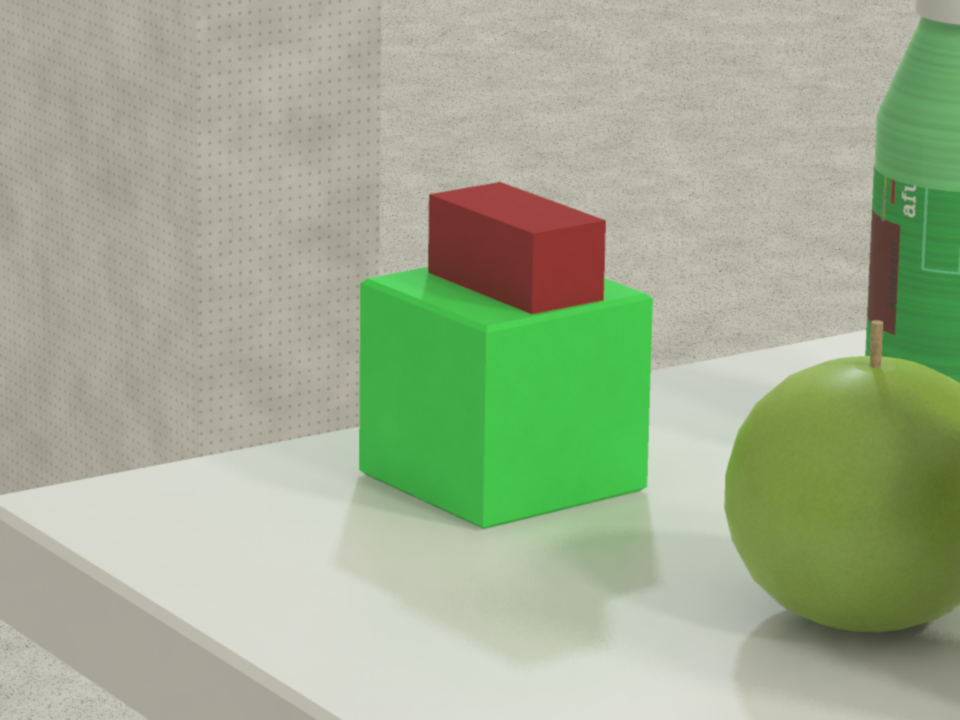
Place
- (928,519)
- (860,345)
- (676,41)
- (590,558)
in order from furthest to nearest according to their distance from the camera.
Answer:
1. (676,41)
2. (860,345)
3. (590,558)
4. (928,519)

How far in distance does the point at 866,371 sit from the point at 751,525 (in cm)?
4.2

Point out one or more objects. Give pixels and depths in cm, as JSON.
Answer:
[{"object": "block", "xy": [516, 247], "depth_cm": 93.8}]

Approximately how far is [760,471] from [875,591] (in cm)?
3.6

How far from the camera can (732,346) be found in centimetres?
411.2

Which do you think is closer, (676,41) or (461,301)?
(461,301)

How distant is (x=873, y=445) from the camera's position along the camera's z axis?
0.853 meters

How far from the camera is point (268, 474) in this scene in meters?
0.979

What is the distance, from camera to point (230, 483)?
3.189 feet

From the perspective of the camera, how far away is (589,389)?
37.44 inches

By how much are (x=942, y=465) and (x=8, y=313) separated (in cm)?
271.1

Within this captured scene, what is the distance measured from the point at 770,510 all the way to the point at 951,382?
5.2 centimetres

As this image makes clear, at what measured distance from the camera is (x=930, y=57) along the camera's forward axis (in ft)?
3.126

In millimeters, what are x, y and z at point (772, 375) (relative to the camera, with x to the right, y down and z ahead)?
(78, 4, 1062)

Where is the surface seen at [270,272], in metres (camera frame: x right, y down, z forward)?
(-0.171, -0.072, 3.248)

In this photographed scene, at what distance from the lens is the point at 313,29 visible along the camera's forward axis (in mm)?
3210

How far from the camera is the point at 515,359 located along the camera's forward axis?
0.934m

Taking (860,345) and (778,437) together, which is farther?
(860,345)
